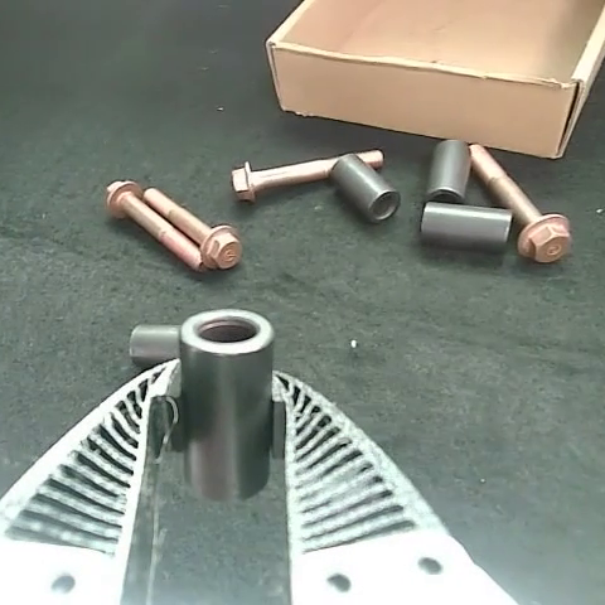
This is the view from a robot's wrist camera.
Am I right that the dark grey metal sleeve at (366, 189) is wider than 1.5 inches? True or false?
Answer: False
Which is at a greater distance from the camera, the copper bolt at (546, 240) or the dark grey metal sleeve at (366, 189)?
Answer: The dark grey metal sleeve
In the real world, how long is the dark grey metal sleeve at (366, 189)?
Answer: 1.5 inches
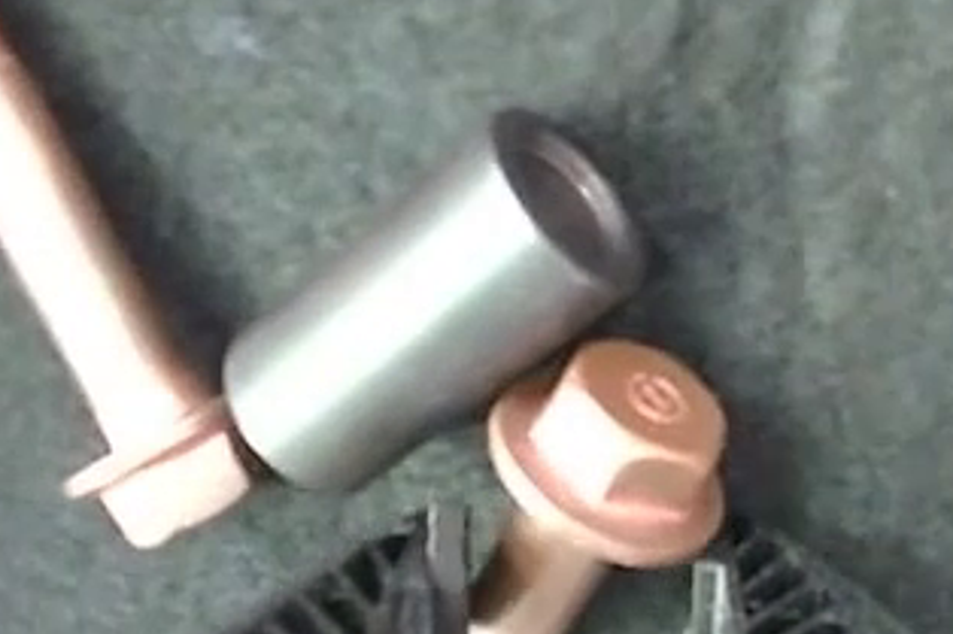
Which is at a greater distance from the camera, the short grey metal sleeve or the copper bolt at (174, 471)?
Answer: The copper bolt
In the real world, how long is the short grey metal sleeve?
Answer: 1.6 inches
